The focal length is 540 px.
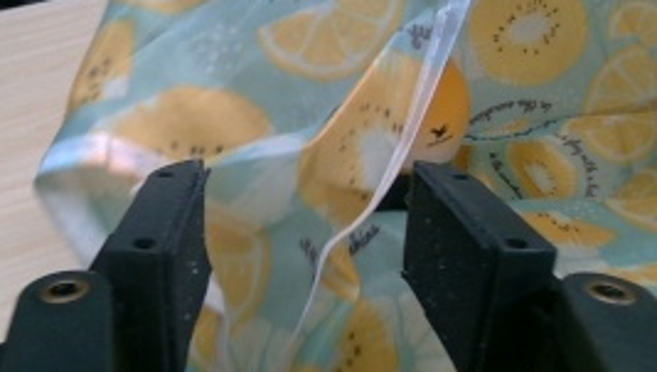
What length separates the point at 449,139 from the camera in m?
0.18

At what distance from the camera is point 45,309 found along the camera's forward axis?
0.212 ft

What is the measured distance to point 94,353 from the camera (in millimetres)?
57

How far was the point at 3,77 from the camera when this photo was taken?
0.38 meters

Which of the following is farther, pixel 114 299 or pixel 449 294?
pixel 449 294

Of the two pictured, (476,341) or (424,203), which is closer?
(476,341)

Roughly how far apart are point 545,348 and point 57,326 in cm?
6.5

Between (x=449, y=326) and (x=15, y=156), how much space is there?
319 mm

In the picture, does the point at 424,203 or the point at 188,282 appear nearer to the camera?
the point at 188,282

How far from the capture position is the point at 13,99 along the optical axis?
14.21 inches

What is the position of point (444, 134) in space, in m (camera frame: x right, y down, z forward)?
(0.037, -0.017, 0.178)

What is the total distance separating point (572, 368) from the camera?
6.9 centimetres

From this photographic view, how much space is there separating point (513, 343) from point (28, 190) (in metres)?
0.30

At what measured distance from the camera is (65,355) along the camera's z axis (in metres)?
0.06

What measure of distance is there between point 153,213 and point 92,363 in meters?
0.03

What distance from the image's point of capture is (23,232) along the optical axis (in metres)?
0.28

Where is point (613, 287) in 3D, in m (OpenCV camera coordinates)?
(0.038, 0.014, 0.075)

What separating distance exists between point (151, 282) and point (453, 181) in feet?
0.20

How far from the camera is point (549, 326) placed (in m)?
0.08

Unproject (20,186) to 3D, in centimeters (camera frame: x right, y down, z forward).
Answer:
(-18.6, 0.0, 30.5)

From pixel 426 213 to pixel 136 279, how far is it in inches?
2.22
